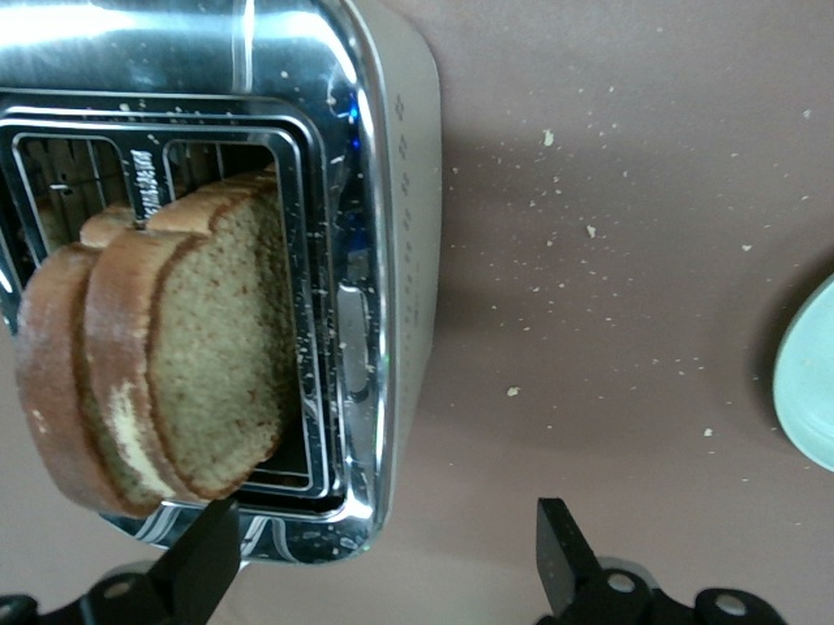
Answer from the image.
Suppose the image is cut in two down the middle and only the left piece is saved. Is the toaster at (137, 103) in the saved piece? Yes.
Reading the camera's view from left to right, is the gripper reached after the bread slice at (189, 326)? Yes.
